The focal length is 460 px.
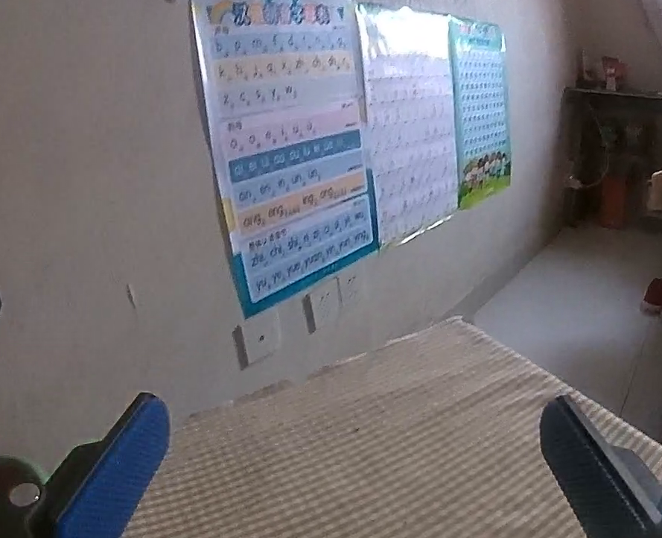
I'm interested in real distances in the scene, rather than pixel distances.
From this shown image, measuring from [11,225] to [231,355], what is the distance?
1.522 ft

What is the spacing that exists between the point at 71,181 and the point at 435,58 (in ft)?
3.175

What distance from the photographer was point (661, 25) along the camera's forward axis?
1698mm

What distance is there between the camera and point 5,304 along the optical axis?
51.7cm

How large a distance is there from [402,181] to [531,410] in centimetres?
76.8

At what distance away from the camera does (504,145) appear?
1.513 metres

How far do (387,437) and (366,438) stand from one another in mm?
21

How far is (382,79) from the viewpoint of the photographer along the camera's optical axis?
3.241 ft

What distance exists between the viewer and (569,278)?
1681mm

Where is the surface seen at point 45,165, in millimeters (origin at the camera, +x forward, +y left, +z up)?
(529, 394, 142)

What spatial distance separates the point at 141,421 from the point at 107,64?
0.633 meters

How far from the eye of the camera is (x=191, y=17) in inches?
24.96

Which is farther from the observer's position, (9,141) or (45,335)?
(45,335)

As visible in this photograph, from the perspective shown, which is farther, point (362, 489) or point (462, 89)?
point (462, 89)

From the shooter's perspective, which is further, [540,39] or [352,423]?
[540,39]

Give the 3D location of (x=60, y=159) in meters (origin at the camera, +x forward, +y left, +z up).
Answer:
(0.544, 0.377, 0.151)

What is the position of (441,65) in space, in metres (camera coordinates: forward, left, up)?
(1.144, -0.297, 0.560)

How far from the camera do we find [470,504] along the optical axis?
0.345m

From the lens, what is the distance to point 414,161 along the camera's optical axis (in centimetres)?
113.3

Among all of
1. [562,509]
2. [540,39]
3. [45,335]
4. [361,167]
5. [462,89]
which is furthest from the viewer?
[540,39]

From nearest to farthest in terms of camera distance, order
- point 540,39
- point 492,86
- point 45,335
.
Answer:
point 45,335 < point 492,86 < point 540,39

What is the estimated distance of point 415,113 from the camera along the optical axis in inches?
43.47

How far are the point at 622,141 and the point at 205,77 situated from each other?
89.64 inches
